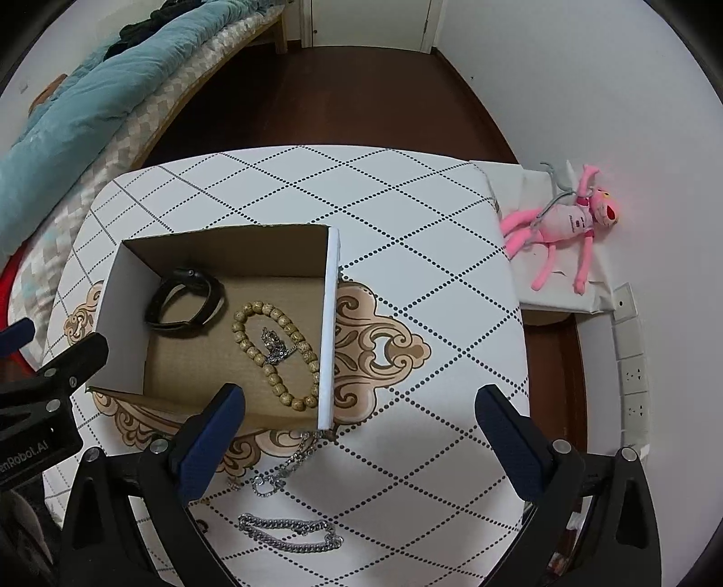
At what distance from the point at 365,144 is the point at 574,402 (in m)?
1.110

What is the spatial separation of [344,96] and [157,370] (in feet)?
4.390

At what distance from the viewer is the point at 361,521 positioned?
0.167m

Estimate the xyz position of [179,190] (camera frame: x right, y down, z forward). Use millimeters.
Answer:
(-214, -138, 259)

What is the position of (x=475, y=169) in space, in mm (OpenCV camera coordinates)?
(142, -169, 292)

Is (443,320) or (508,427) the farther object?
(443,320)

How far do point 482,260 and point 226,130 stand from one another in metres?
1.197

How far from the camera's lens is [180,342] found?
0.202 metres

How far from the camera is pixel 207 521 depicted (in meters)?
0.154

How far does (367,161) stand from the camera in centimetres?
28.1

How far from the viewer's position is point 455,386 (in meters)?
0.206

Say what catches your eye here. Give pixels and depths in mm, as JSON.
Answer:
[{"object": "table", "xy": [406, 202], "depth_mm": 264}, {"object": "box", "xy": [329, 315], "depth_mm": 146}]

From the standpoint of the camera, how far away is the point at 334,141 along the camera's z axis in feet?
2.983

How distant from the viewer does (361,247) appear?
9.55 inches

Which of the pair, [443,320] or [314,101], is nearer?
[443,320]

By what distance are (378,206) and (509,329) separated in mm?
170

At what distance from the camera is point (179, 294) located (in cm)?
21.6

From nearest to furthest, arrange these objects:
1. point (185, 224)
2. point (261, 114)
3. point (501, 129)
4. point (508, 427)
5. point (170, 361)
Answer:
point (508, 427)
point (170, 361)
point (185, 224)
point (501, 129)
point (261, 114)
